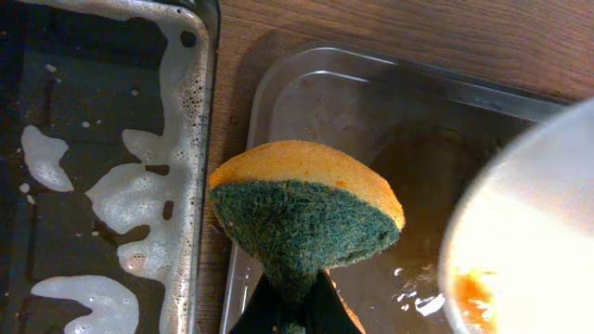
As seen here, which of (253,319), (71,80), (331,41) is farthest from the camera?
(331,41)

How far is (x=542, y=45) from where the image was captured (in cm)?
23.9

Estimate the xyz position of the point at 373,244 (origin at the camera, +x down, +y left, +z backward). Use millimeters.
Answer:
(22, -21, -85)

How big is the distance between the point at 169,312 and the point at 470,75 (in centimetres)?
26.3

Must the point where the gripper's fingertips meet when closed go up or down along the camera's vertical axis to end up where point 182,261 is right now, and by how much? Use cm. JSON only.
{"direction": "down", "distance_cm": 2.3}

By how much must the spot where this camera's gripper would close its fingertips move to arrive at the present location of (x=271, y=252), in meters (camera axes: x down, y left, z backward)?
(-0.013, 0.006, 0.022)

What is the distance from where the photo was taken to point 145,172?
0.17m

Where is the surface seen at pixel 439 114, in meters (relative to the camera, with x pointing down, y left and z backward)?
(-0.038, -0.102, -0.217)

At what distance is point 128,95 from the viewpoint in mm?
169

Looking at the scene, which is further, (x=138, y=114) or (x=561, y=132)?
(x=138, y=114)

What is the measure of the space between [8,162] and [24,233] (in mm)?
39

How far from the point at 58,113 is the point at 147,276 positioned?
0.338ft

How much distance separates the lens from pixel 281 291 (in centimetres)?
7.5

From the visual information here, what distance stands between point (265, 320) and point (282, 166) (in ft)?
0.11

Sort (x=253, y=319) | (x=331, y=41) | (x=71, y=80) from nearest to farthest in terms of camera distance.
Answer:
(x=253, y=319) → (x=71, y=80) → (x=331, y=41)

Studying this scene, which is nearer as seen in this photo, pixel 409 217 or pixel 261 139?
pixel 261 139

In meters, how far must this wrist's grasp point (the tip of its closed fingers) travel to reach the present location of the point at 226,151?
0.11

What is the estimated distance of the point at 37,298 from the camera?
0.540ft

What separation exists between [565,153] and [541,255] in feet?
0.18

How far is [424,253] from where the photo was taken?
0.22m

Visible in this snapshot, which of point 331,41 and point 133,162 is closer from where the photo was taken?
point 133,162

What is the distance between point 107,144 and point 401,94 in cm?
18.8

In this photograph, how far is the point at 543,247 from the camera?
0.16 metres

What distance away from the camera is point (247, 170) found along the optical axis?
0.240 ft

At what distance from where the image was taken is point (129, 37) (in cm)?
16.7

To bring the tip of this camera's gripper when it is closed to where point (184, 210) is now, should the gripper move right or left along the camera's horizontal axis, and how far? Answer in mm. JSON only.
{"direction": "left", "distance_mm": 67}

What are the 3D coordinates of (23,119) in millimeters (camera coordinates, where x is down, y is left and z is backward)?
(-26, 147, -159)
